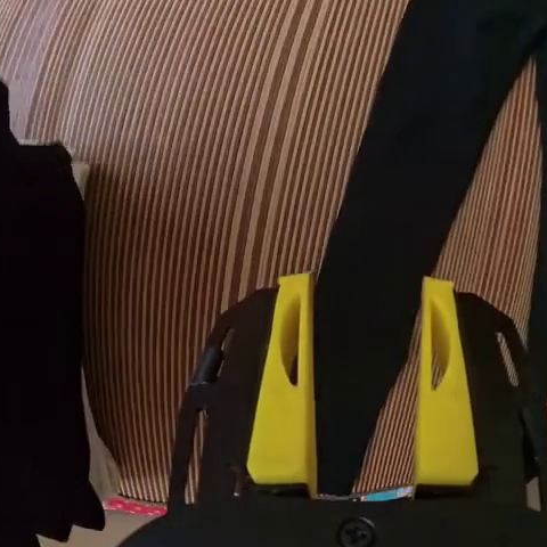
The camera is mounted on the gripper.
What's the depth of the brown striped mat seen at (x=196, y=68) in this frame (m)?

About 0.284 meters.

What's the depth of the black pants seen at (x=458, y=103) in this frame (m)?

About 0.301 meters.

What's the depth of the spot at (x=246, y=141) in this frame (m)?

About 0.303 meters.

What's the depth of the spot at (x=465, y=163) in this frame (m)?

About 0.316 meters.

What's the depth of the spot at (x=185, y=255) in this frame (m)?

About 0.319 meters.

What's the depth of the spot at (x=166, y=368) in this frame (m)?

About 0.339 meters.

